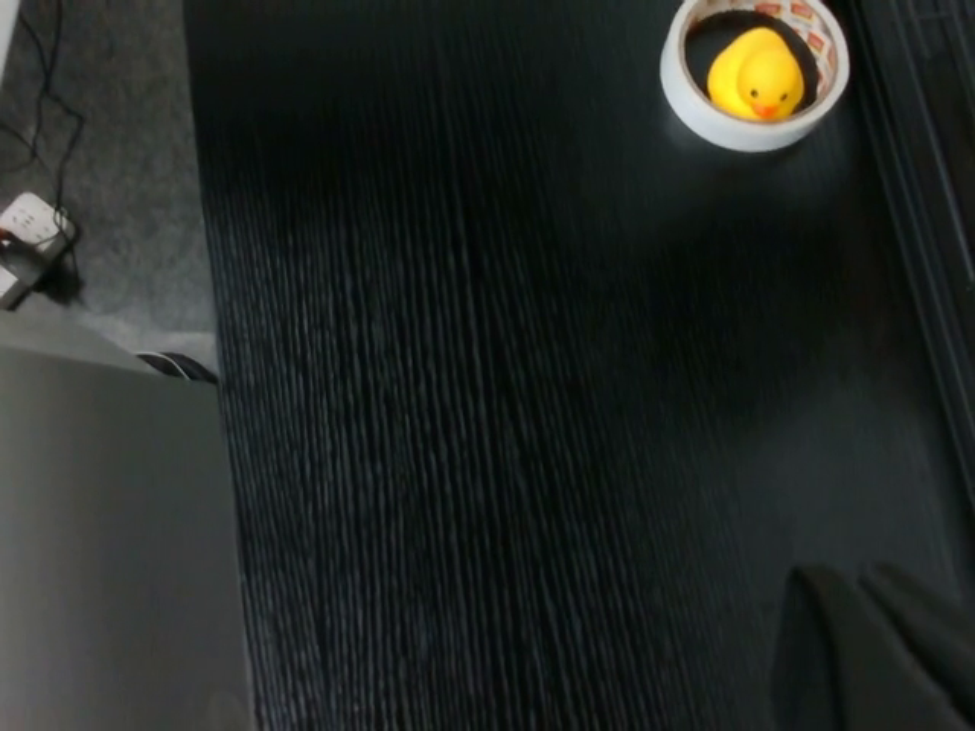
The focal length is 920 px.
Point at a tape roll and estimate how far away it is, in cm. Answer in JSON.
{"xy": [712, 128], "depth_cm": 47.3}
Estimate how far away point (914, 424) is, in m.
0.46
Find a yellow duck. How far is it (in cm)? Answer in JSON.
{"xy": [756, 75], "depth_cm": 44.9}
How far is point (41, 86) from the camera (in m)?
1.23
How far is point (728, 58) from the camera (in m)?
0.47
